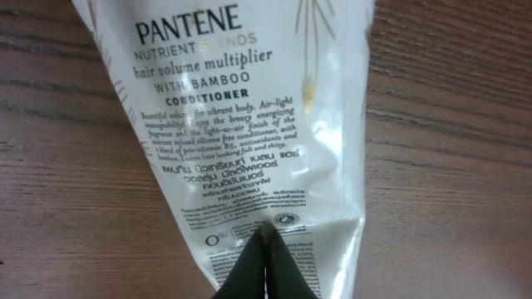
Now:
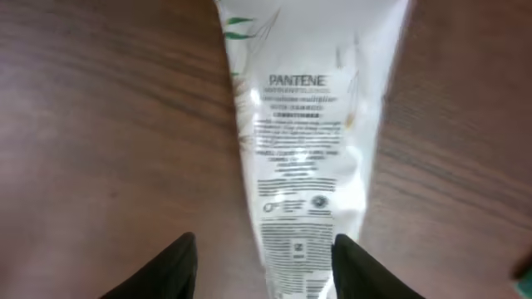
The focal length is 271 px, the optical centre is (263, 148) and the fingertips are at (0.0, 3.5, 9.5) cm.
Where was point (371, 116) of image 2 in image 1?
[351, 73]
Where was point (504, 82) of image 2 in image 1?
out of view
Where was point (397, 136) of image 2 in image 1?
[393, 90]
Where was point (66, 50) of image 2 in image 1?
out of view
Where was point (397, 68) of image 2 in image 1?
out of view
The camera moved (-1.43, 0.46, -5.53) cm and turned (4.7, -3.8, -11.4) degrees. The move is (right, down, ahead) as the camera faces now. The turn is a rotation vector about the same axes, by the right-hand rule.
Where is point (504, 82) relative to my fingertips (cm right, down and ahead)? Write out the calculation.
In image 1: out of view, so can't triangulate
Estimated depth ~ 14.0 cm
Right of the camera ~ 12.7 cm
Down from the camera ~ -3.5 cm
From the fingertips = (right, down, depth) - fingertips = (12.7, -3.5, 14.0) - (0.0, 3.5, 9.5) = (12.7, -7.0, 4.5) cm
Between the fingers? no
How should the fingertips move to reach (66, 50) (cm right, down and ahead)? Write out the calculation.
In image 1: out of view, so can't triangulate
Estimated depth ~ 12.7 cm
Right of the camera ~ -9.4 cm
Down from the camera ~ -4.7 cm
From the fingertips = (right, down, depth) - fingertips = (-9.4, -4.7, 12.7) - (0.0, 3.5, 9.5) = (-9.4, -8.2, 3.2) cm
Between the fingers? no
